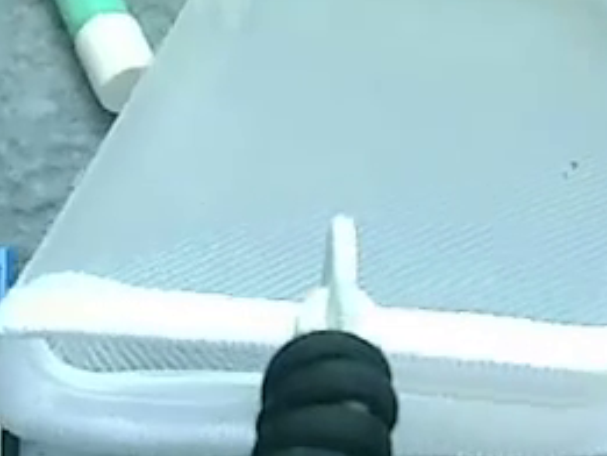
> So which is further, point (68, 338) or point (310, 3)?
point (310, 3)
> Which sits in front relative to the camera, point (354, 450) or point (482, 352)?
point (354, 450)
> Find the distance between point (301, 373) and the camera. I need it in inches.
approximately 5.2 inches
